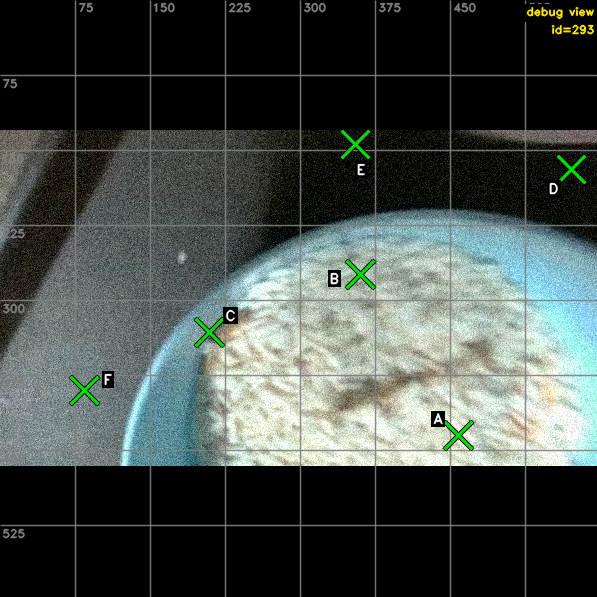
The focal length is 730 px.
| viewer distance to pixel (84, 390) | 19 centimeters. |
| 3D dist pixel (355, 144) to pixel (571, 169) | 5 centimeters. |
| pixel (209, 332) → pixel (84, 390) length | 4 centimeters. |
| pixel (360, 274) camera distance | 17 centimeters. |
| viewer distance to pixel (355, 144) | 18 centimeters. |
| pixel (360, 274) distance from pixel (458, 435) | 5 centimeters. |
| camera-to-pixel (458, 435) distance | 19 centimeters. |
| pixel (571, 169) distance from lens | 18 centimeters. |
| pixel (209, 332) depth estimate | 18 centimeters. |
